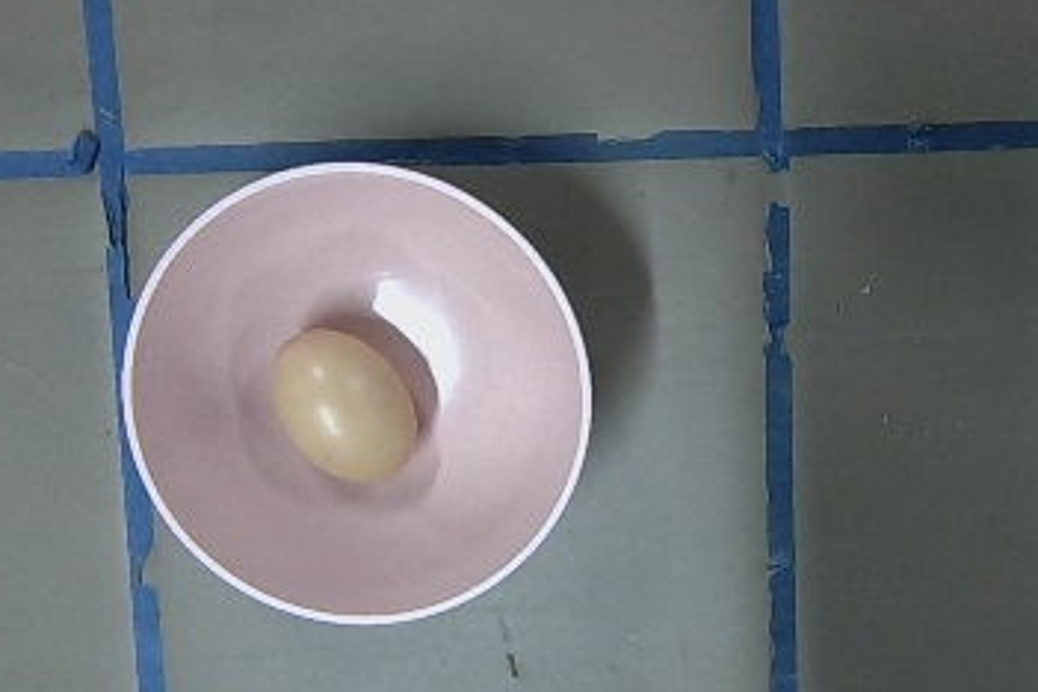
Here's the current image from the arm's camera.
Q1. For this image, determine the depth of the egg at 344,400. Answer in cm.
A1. The camera is 47.6 cm from the egg at 344,400.

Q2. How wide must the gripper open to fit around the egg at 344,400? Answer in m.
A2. I'd put it at 0.058 m.

